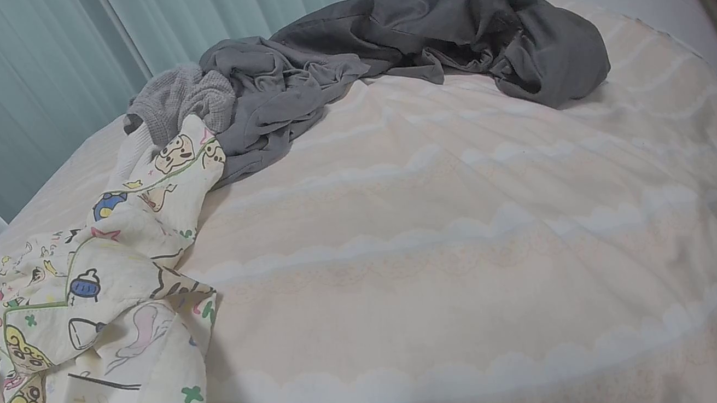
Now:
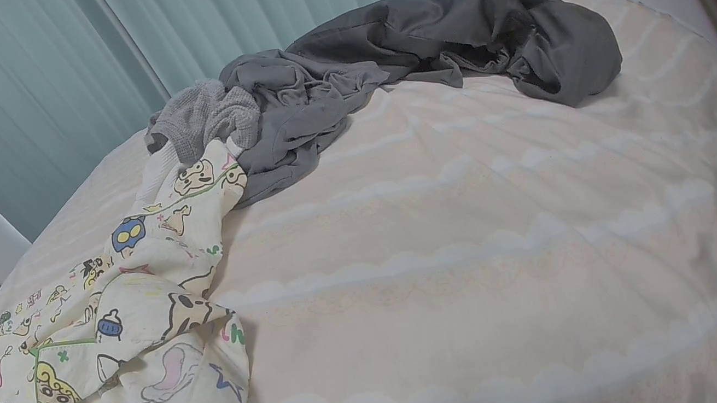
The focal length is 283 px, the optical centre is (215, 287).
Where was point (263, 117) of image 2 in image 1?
[238, 101]
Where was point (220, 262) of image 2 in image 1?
[190, 245]
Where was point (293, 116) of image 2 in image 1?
[267, 102]
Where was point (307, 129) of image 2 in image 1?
[280, 116]
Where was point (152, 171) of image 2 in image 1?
[126, 152]
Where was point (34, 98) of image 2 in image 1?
[18, 76]
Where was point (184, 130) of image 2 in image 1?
[159, 112]
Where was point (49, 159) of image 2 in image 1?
[30, 139]
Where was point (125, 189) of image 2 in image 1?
[102, 171]
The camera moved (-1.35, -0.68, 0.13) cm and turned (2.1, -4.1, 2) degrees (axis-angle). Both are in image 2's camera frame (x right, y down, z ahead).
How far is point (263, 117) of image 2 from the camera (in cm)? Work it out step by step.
Same point in image 1: (238, 101)
Lens distortion: too large to triangulate
Depth ≈ 25.4 cm
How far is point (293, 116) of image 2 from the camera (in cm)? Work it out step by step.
Same point in image 1: (267, 102)
Lens distortion: too large to triangulate
Depth ≈ 23.5 cm
